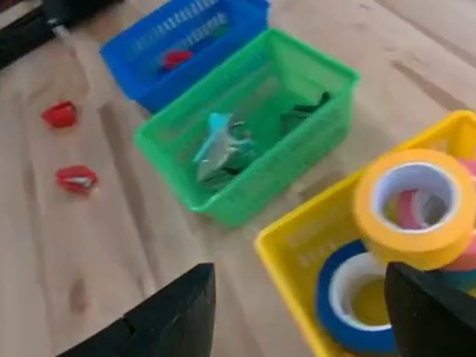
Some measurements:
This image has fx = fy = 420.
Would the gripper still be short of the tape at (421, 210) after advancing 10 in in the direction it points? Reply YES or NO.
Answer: NO.
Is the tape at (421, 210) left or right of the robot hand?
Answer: Right.
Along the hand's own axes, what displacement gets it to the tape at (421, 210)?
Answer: Right by 3.0 in, then down by 1.1 in, then forward by 4.8 in.
